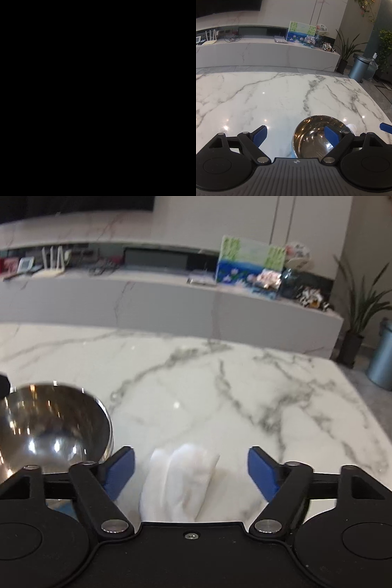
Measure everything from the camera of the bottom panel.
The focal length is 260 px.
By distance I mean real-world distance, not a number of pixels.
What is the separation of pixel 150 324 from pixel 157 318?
0.057m

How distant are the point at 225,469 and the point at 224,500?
3.8 centimetres

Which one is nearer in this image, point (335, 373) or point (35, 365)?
point (35, 365)

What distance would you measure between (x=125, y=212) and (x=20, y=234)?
2.552ft

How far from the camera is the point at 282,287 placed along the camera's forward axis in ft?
4.488

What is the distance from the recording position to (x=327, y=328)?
1.353 m

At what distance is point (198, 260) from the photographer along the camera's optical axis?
1.462 metres

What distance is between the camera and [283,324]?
1.361m

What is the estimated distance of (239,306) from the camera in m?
1.323

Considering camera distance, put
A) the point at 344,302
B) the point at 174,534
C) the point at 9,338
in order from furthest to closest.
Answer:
the point at 344,302 → the point at 9,338 → the point at 174,534

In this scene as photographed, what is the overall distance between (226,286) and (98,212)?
2.978 feet

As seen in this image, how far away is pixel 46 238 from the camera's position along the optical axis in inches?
49.90

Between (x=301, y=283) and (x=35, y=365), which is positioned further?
(x=301, y=283)

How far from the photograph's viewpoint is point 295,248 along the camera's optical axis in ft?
4.281

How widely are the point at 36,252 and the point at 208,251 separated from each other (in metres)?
1.141

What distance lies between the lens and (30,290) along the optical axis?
4.044 feet

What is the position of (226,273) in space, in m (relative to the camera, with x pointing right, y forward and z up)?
(0.186, 1.422, 0.699)

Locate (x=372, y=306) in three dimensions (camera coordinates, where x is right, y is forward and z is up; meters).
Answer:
(1.065, 1.247, 0.512)

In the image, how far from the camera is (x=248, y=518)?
0.210 m

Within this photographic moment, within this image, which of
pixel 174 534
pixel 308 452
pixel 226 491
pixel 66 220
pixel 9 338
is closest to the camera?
pixel 174 534

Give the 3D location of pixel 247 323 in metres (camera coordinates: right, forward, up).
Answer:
(0.277, 1.372, 0.371)

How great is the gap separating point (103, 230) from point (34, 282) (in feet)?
1.680
